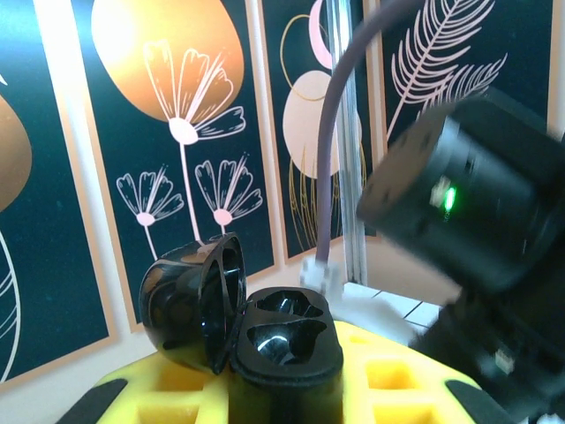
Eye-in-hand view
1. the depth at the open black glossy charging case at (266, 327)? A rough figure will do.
0.07 metres
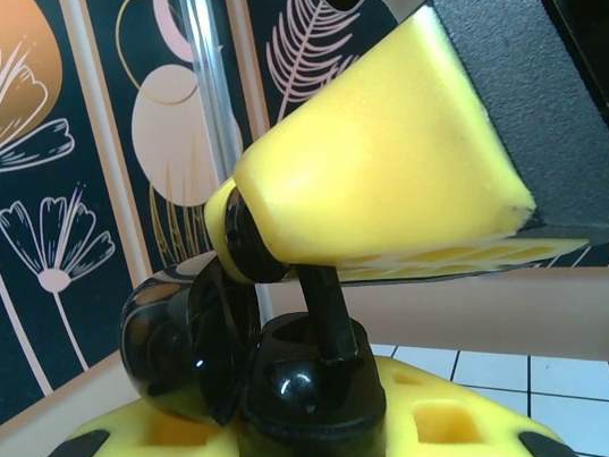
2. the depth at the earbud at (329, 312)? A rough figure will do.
0.07 metres
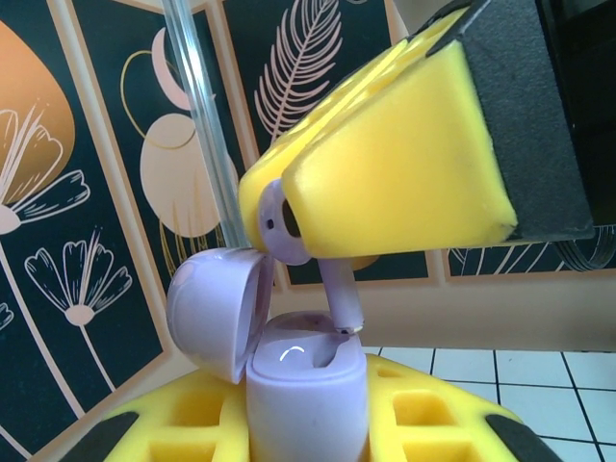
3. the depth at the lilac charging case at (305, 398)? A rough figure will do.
0.05 metres
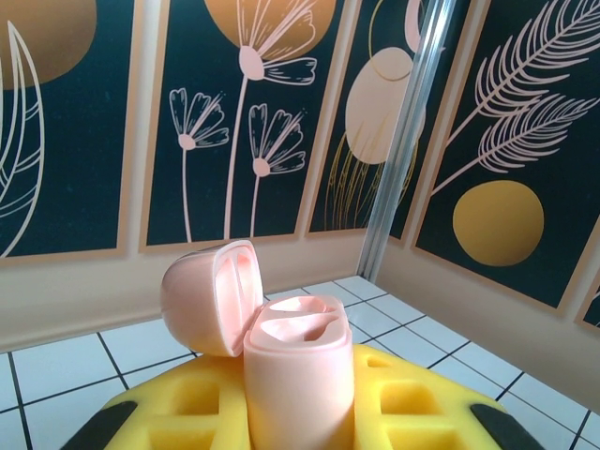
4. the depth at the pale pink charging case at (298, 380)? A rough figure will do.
0.06 metres
